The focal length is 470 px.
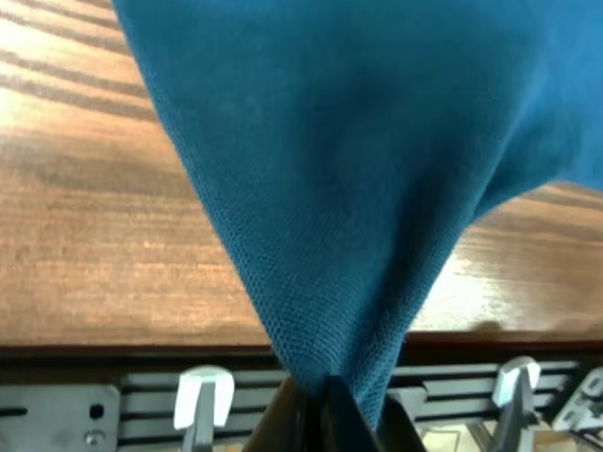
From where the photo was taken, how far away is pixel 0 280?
196 millimetres

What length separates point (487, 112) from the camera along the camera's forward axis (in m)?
0.20

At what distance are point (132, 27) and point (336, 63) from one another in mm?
74

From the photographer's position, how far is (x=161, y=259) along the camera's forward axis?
21.0 cm

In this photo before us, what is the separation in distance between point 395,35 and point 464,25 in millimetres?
31

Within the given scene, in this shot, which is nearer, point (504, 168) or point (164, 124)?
point (164, 124)

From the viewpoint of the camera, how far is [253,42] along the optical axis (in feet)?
0.56

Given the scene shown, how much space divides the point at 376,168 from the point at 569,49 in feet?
0.36

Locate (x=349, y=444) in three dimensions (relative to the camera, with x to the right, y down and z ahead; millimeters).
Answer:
(7, 31, 64)

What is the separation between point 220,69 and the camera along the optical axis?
0.17 metres

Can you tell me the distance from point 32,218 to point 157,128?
6.2 centimetres

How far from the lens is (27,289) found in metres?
0.20

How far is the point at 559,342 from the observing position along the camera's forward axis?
1.076 ft

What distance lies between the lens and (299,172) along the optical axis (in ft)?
0.60

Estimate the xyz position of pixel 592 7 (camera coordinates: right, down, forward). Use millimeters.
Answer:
(128, -96, 200)

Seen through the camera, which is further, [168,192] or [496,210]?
[496,210]

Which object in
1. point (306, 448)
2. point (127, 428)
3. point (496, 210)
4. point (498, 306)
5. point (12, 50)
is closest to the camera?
point (306, 448)

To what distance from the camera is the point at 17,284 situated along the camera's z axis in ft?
0.66

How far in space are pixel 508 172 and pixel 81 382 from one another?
0.22 meters

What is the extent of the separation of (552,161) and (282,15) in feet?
0.51

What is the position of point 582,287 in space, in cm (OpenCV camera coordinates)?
(18.7, 4.1, 30.1)

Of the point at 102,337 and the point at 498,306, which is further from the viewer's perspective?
the point at 498,306

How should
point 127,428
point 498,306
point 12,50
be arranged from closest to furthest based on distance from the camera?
point 12,50 < point 127,428 < point 498,306
